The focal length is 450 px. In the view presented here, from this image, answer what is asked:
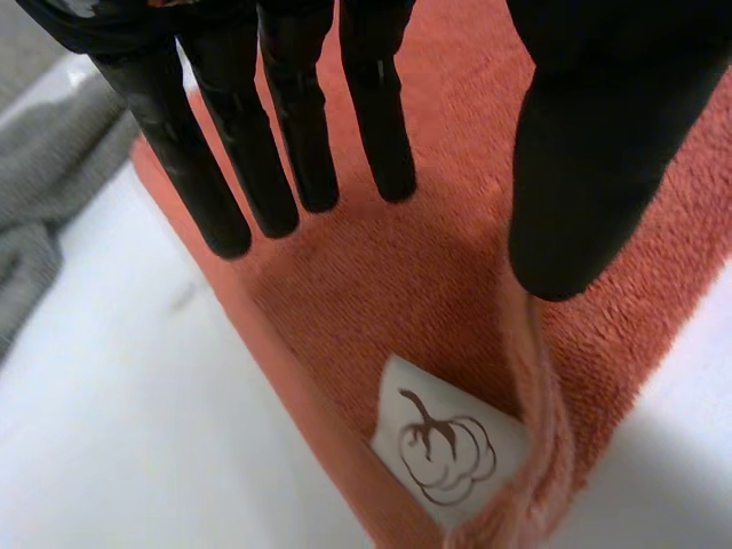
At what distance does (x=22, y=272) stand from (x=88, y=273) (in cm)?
4.8

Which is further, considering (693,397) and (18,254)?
(18,254)

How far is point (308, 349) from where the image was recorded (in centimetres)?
17.6

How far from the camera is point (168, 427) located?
0.19 m

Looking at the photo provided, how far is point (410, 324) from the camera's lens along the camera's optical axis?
164 mm

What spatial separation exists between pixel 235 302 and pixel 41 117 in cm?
28.6

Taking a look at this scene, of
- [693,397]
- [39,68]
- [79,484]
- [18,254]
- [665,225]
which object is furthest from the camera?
[39,68]

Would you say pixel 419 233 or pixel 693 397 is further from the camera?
pixel 419 233

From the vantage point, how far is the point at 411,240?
0.18 metres

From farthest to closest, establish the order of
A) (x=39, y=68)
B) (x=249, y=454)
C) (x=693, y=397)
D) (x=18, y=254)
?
1. (x=39, y=68)
2. (x=18, y=254)
3. (x=249, y=454)
4. (x=693, y=397)

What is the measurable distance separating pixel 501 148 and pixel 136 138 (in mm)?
276

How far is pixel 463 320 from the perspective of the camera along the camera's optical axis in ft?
0.51

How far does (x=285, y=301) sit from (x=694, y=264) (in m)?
0.15

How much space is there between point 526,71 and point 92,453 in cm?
26.3

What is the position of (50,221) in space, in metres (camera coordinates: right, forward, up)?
(-0.226, 0.318, 0.041)

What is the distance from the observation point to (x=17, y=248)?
28.8 centimetres

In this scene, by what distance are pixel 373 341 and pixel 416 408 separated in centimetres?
3.1

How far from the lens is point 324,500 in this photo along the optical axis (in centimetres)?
15.2

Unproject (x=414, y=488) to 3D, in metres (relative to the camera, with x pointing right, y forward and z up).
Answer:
(0.014, 0.136, -0.064)

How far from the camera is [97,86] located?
34.1cm

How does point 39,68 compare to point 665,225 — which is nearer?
point 665,225

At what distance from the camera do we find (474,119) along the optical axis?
200mm

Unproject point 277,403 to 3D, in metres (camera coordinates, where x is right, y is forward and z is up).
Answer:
(-0.035, 0.175, -0.049)
